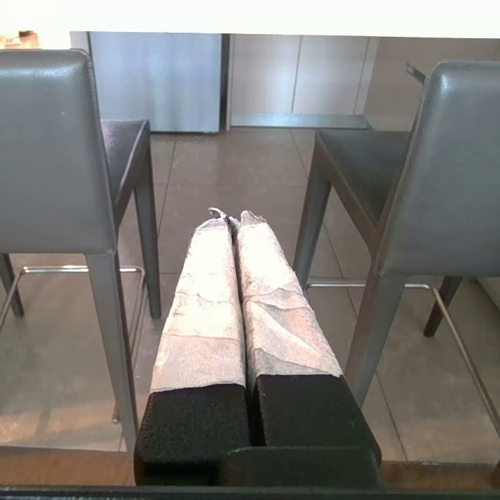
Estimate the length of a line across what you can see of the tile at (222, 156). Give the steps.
Actual span: about 60.4 cm
Opposite edges: (174, 155), (299, 158)
Span in pixels = sqrt((299 - 174)^2 + (158 - 155)^2) = 125 px
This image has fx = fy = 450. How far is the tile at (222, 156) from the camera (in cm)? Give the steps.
Depth = focal length * actual span / span in pixels = 450 * 60.4 / 125 = 217.4 cm
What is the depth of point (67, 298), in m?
1.35
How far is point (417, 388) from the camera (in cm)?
108.6
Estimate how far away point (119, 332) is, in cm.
72.0
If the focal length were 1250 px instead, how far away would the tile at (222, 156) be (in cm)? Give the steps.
Depth = focal length * actual span / span in pixels = 1250 * 60.4 / 125 = 604.0 cm
